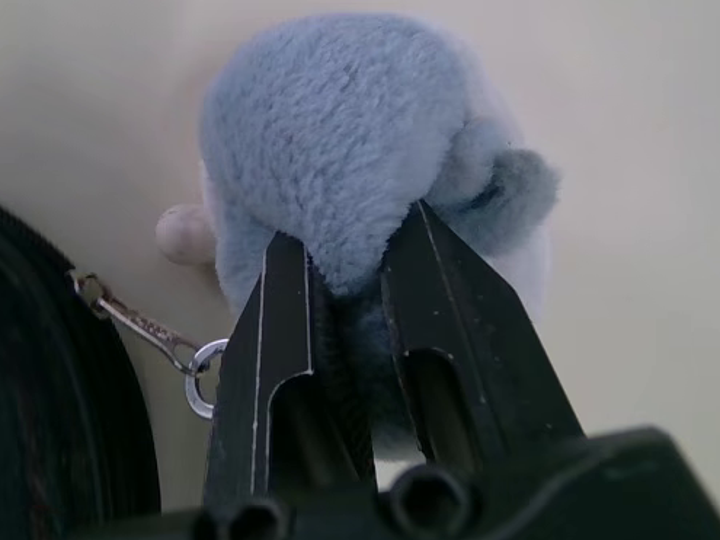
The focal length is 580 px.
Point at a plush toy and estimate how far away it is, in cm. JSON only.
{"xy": [346, 118], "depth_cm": 8.0}
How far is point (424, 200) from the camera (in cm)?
8.1
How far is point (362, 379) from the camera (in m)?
0.075
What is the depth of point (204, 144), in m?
0.097
